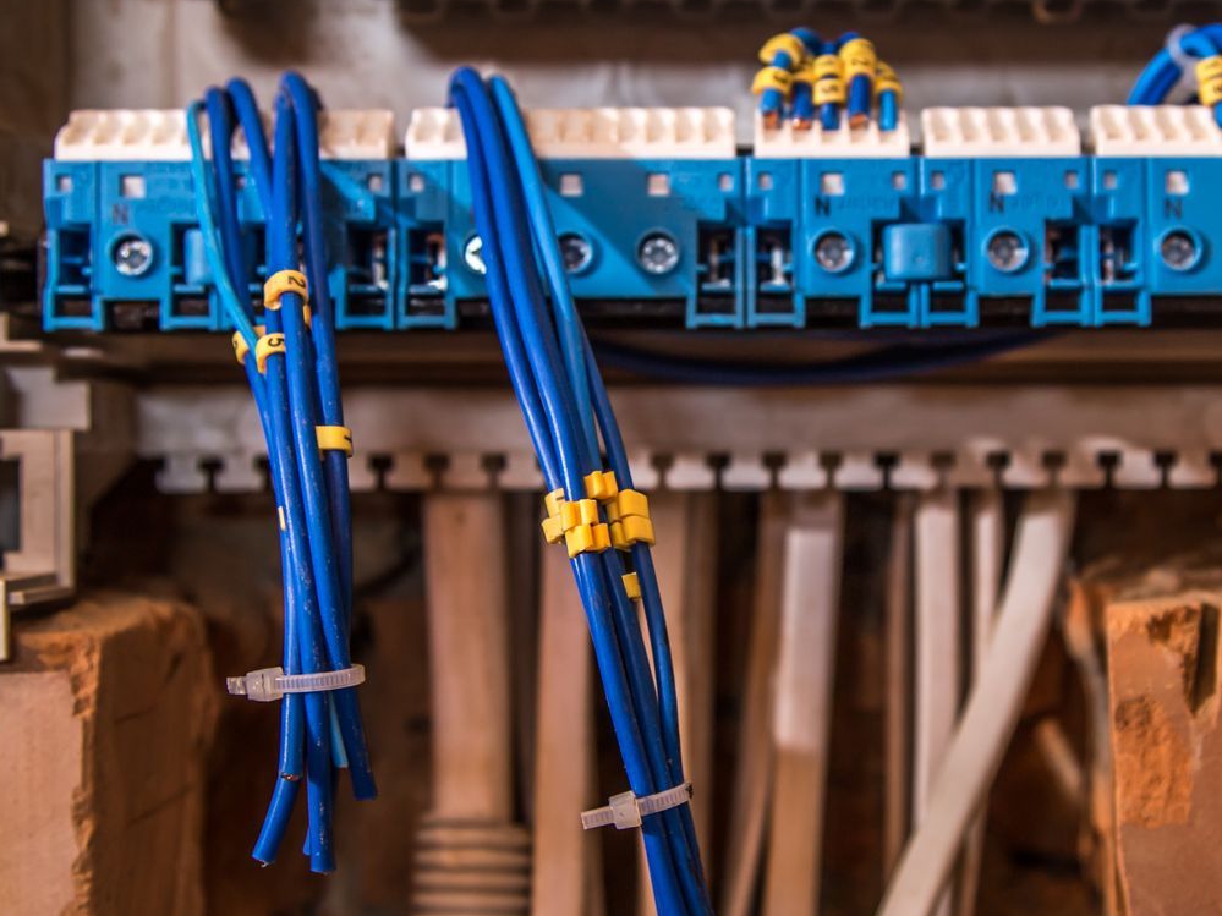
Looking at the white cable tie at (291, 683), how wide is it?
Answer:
0.3 centimetres
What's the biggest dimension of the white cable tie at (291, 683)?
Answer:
2.2 centimetres
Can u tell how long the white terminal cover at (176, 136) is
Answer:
6.1 centimetres
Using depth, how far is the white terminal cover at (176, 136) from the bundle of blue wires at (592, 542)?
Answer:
11.2 centimetres
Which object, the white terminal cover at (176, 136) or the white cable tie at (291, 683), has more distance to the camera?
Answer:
the white terminal cover
